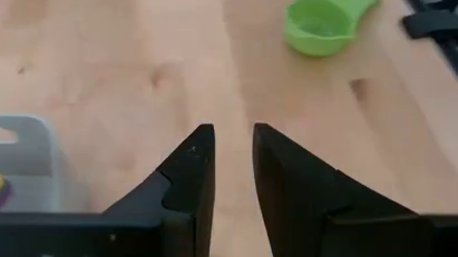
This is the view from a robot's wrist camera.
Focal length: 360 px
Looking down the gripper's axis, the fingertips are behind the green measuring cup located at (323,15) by 9 in.
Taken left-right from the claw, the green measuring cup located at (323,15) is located 4 in right.
